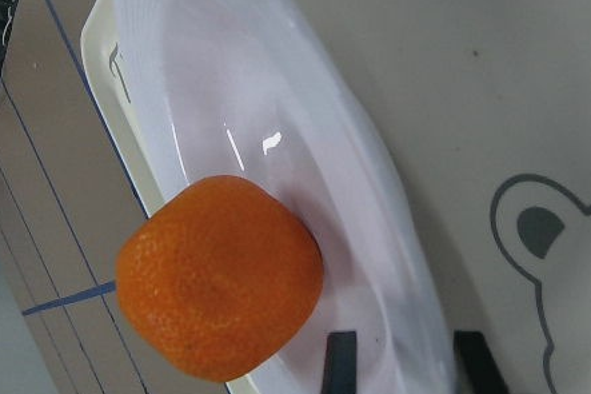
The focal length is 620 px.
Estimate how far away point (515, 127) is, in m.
0.168
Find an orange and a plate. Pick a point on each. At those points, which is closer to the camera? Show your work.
Orange: at (219, 274), depth ≈ 19.6 cm
Plate: at (238, 92), depth ≈ 22.7 cm
Compare the depths: 19.6 < 22.7
Closer to the camera: orange
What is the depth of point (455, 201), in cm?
19.5
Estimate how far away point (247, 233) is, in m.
0.205
